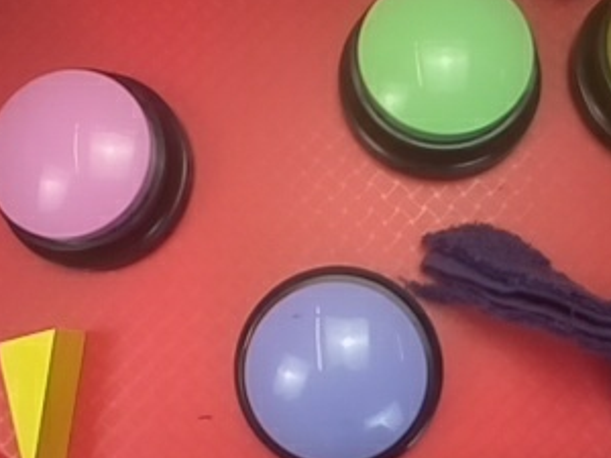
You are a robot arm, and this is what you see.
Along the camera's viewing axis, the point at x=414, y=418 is 25.4 centimetres out.
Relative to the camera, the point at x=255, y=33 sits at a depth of 32.4 centimetres.
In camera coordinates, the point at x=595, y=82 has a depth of 28.6 centimetres.
